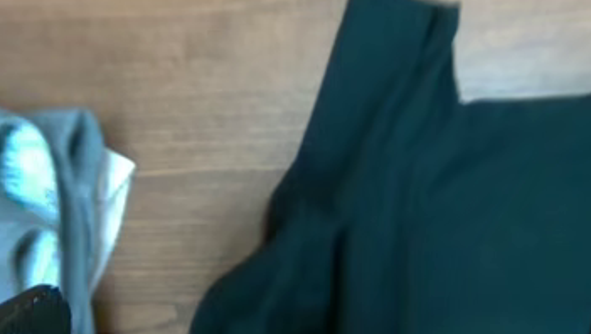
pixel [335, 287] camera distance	34.4 centimeters
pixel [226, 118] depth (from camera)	39.3 centimeters
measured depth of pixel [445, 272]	35.8 centimeters
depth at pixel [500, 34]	37.9 centimeters
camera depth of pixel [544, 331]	34.6 centimeters
